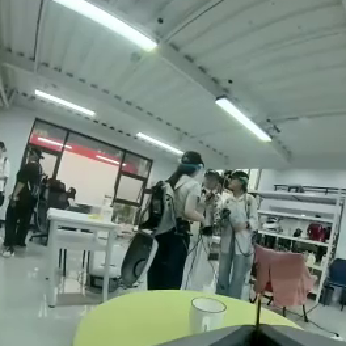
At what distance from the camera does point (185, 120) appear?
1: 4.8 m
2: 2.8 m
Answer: 1
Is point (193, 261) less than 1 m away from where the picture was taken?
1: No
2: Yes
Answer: 1
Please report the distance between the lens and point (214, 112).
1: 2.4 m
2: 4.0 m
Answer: 2
